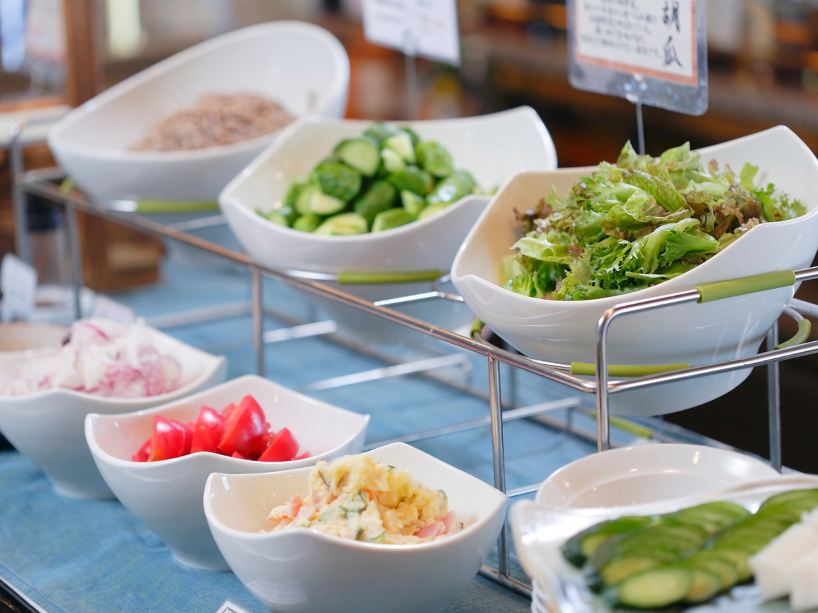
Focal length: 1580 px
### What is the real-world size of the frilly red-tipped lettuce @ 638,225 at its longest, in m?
It's about 0.168 m long.

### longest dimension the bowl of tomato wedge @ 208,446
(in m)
That's around 0.167 m.

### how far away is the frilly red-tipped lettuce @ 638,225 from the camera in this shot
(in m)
0.932 m or so.

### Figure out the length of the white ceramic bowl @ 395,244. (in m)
It's 0.240 m long.

